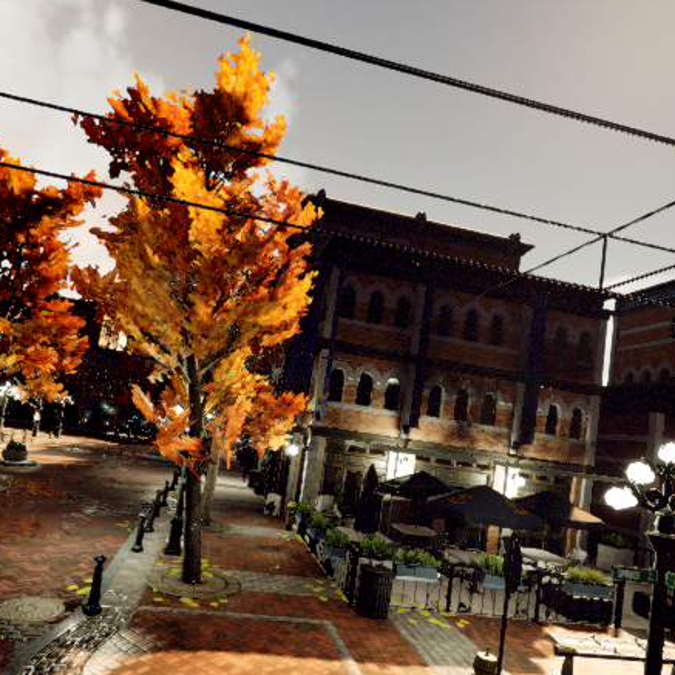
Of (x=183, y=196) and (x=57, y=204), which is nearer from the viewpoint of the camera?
(x=183, y=196)

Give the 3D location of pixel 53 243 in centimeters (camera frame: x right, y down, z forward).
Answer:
(-1673, -542, 2861)

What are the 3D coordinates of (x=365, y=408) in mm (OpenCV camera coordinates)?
(874, 2410, 16257)

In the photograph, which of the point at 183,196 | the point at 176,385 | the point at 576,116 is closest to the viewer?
the point at 576,116

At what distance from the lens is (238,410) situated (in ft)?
27.2

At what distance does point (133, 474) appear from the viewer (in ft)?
78.3

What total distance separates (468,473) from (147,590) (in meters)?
11.9

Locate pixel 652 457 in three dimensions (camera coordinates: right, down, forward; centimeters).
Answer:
(1070, 422, 1738)

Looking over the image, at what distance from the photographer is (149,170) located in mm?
9270

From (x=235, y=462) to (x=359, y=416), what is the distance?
2572 cm

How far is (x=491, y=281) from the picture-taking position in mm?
18229

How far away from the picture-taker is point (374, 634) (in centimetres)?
802

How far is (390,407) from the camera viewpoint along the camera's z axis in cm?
1675

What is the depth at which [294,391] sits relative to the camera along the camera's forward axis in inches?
623

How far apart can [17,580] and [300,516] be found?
7.29m

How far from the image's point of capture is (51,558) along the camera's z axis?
374 inches

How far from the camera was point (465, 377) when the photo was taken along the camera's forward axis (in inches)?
685

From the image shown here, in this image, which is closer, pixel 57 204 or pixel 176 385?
pixel 176 385

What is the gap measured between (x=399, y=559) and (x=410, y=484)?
4.79 meters

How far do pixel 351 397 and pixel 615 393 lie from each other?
10857 millimetres

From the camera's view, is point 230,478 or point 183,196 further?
point 230,478

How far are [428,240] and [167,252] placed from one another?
62.8 feet

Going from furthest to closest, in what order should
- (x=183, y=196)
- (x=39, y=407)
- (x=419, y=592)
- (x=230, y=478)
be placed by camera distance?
(x=39, y=407) → (x=230, y=478) → (x=419, y=592) → (x=183, y=196)
